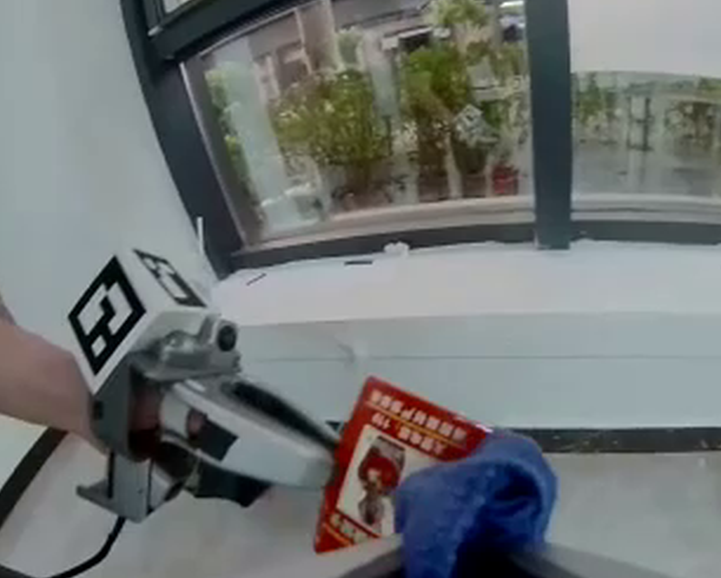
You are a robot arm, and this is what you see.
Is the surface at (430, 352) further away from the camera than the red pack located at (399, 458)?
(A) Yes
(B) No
A
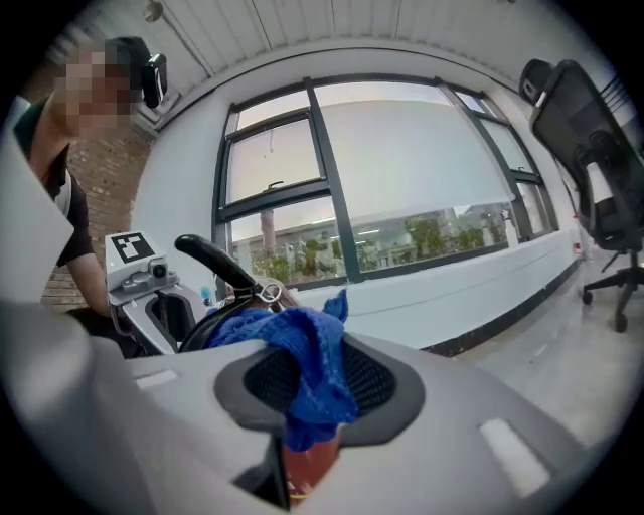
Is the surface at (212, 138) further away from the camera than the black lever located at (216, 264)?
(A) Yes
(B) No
A
